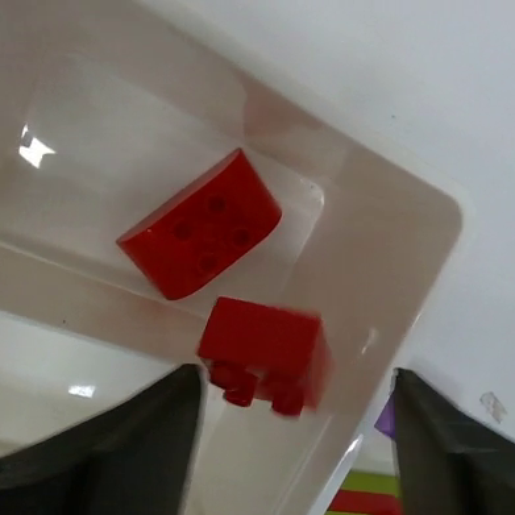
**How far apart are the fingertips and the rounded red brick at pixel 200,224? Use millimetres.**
64 millimetres

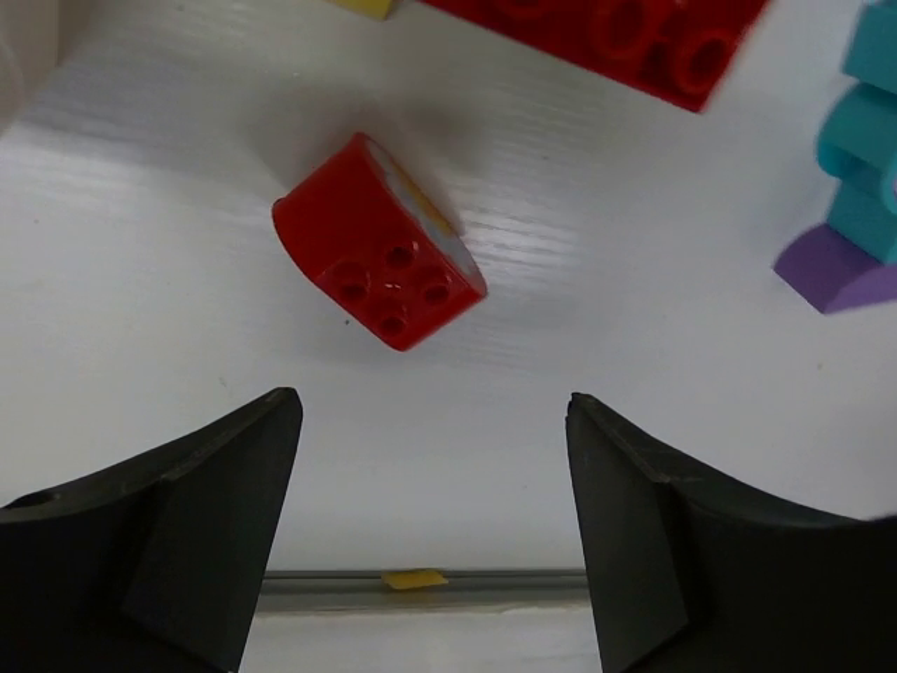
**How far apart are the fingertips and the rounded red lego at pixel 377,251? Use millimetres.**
42 millimetres

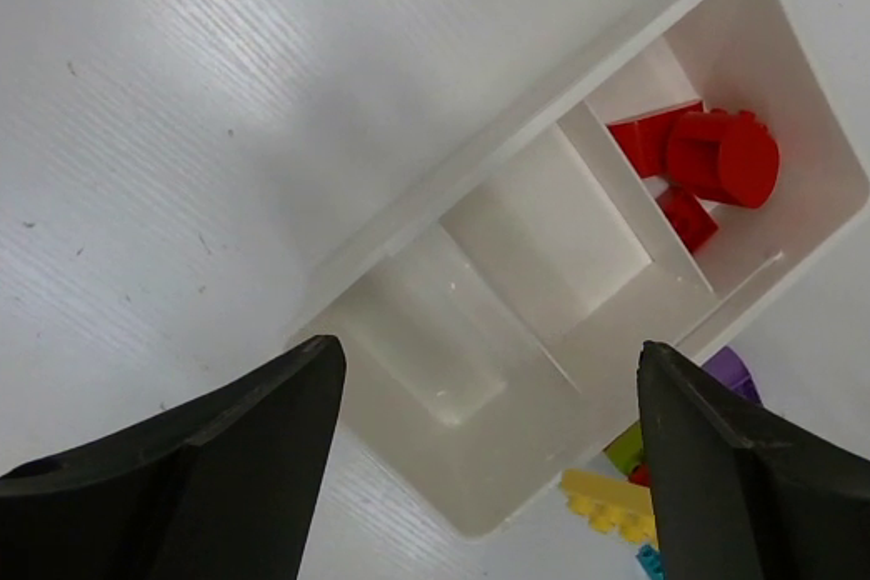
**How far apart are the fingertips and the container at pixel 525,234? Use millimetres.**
224 millimetres

